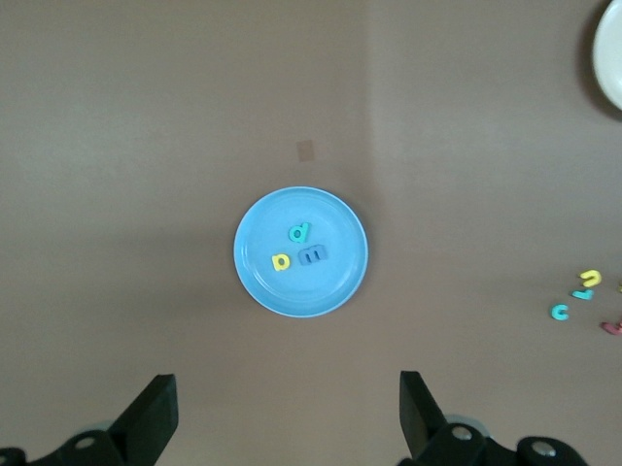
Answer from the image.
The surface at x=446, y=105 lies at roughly five hundred forty-four millimetres from the camera.
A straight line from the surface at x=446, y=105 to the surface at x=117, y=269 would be five hundred sixty-five millimetres long.
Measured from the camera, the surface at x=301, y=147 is five hundred fifty-nine millimetres away.
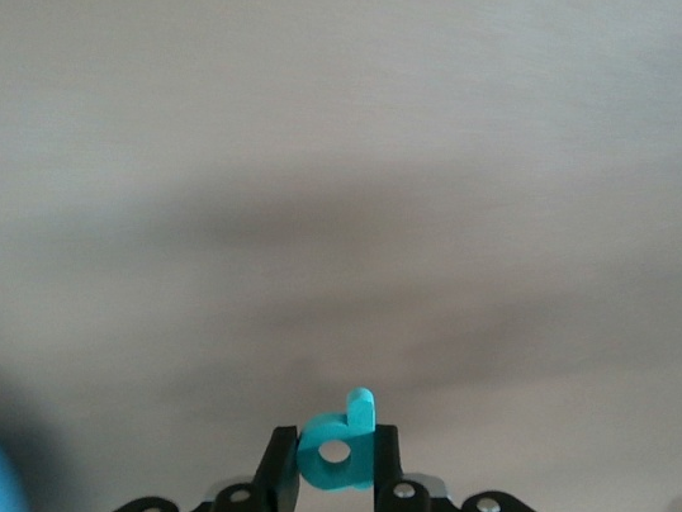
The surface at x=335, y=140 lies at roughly one hundred ninety millimetres from the camera.
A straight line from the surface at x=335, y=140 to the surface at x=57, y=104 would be one hundred nine millimetres long.
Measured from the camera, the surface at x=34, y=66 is one hundred ninety-four millimetres away.
